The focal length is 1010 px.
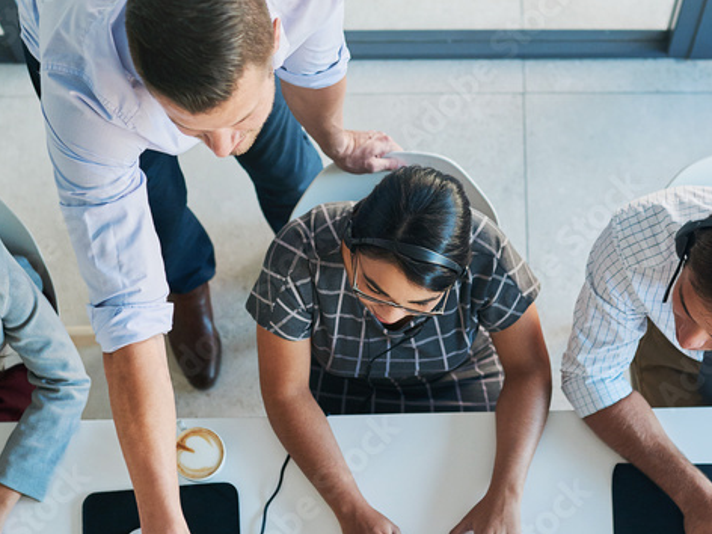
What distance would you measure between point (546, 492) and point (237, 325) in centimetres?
117

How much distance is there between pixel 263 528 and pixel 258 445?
0.14 meters

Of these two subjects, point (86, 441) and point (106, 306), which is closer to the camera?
point (106, 306)

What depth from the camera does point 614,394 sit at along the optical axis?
172 cm

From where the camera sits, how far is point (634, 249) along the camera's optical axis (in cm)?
170

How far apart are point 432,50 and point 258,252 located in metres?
0.78

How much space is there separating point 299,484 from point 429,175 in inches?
23.0

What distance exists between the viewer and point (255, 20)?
1232 mm

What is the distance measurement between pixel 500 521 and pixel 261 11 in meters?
0.91

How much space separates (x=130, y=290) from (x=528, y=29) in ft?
5.90

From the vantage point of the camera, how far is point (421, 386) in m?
2.02

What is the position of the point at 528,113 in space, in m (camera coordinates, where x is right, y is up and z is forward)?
(0.49, 0.44, 2.88)

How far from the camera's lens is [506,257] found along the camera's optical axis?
1.72 meters

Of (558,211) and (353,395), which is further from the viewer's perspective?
(558,211)

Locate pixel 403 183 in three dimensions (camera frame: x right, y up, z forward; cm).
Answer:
(7, 13, 155)

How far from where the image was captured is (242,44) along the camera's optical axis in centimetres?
121

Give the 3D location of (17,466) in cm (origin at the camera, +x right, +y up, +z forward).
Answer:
(-57, -34, 172)

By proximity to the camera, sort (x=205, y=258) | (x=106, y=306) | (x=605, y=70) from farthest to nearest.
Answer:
(x=605, y=70), (x=205, y=258), (x=106, y=306)

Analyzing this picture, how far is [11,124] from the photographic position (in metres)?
2.92

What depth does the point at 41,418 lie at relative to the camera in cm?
175

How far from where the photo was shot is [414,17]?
2936 millimetres

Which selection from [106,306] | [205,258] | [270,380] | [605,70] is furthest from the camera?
[605,70]

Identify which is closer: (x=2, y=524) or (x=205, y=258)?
(x=2, y=524)
